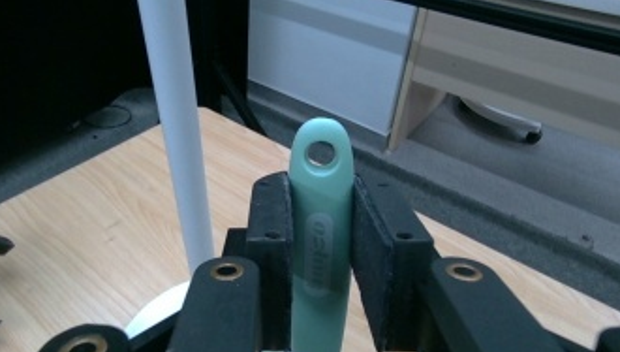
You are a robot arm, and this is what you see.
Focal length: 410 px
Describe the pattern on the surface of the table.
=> The table has a light wood grain pattern.
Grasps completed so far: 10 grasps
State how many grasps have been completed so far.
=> 10 grasps have been completed so far.
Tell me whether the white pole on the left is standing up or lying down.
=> The white pole is standing up.
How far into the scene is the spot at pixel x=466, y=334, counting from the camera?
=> around 5.8 centimetres
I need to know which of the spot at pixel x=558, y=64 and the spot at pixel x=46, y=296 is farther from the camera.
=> the spot at pixel x=558, y=64
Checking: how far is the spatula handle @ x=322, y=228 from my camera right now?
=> around 10.5 centimetres
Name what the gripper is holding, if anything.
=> A mint green handle
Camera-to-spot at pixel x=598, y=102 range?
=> around 120.2 centimetres
